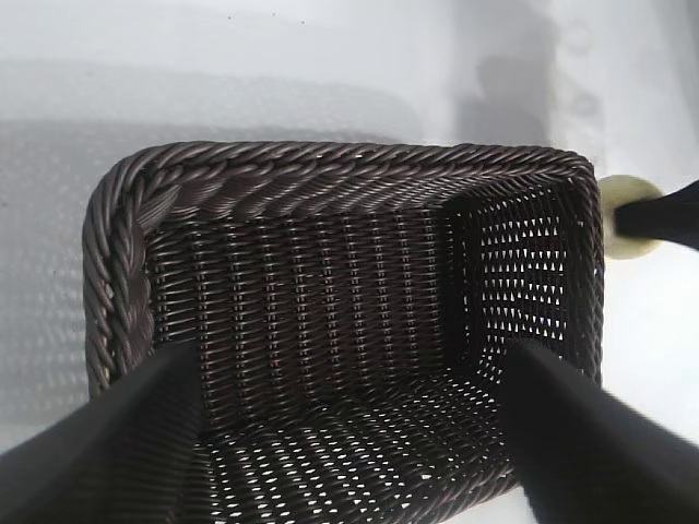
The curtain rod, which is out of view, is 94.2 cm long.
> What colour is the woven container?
Dark brown
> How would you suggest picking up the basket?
Grip it firmly by its thick braided rim and keep it level as you lift.
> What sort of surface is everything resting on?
It's a pale, whitish surface with soft shadows and faint reflections on it.
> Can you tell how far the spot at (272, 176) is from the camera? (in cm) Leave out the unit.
23.0
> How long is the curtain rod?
The curtain rod is 94.2 cm long.
